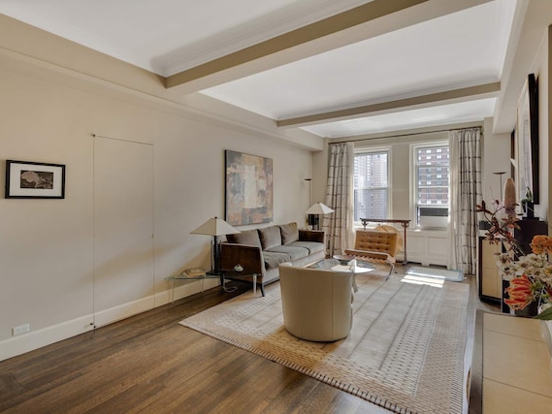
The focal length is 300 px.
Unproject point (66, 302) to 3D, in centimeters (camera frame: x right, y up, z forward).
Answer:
(-215, -98, 304)

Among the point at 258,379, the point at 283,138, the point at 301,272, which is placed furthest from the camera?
the point at 283,138

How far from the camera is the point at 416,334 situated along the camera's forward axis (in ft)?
10.3

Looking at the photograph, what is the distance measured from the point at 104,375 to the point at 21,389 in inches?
22.0

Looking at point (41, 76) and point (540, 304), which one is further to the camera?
point (41, 76)

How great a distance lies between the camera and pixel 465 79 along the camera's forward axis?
12.9 ft

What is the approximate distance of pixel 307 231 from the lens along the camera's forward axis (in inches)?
254

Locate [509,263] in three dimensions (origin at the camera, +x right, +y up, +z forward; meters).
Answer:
(0.75, -0.18, 0.99)

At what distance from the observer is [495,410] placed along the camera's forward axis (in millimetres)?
926

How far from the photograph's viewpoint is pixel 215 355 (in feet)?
8.97

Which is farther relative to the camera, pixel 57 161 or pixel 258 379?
pixel 57 161

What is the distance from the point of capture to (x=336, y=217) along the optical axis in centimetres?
724

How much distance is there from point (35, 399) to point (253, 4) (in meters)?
3.36

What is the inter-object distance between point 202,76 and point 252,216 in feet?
9.34

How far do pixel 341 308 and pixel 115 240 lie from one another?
2633mm

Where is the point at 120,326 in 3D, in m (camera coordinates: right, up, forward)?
(-1.74, -1.33, 3.34)

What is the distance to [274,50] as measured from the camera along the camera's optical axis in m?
2.71

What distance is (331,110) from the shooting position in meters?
5.13

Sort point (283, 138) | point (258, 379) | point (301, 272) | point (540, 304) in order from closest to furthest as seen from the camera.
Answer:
point (540, 304) < point (258, 379) < point (301, 272) < point (283, 138)

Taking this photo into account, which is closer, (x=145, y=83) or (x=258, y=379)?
(x=258, y=379)

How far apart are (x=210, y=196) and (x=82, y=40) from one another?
2.51m

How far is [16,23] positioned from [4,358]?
2.86 meters

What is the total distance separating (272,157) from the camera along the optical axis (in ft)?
20.2
